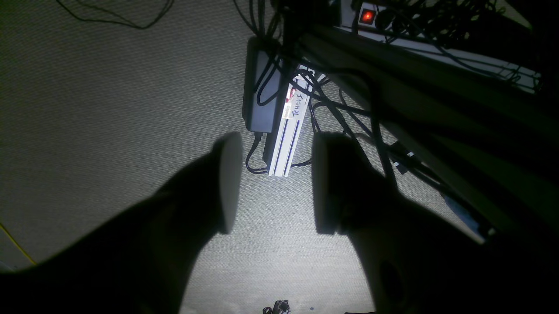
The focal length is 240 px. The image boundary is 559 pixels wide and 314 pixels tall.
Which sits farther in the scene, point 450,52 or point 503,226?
point 450,52

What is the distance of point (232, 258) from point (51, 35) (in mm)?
843

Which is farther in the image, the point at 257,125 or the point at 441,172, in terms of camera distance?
the point at 257,125

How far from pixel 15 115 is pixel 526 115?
856 mm

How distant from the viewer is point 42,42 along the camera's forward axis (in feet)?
1.544

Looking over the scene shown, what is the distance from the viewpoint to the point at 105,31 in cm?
47.7

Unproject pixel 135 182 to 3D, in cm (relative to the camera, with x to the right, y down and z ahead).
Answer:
(-43.1, 6.8, 68.3)

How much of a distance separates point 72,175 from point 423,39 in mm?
959

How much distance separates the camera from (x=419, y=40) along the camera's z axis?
1.779 feet

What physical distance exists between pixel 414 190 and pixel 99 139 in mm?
1028

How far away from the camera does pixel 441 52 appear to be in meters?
0.552

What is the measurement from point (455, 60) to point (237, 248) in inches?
35.28

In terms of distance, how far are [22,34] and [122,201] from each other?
45.7 cm

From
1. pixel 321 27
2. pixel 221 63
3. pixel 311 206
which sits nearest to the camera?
pixel 321 27

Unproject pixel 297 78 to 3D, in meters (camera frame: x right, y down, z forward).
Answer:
(0.029, -0.179, 0.526)

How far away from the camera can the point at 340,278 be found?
1141mm

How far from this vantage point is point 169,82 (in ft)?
1.797

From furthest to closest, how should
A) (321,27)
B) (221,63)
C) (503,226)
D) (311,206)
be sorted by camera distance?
(311,206), (221,63), (321,27), (503,226)

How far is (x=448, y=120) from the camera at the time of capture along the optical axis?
0.491 feet

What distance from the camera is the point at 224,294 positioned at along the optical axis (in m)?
1.079

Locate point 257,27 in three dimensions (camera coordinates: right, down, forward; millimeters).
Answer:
(-57, -286, 510)

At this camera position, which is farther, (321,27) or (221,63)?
(221,63)

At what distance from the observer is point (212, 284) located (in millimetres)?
1022
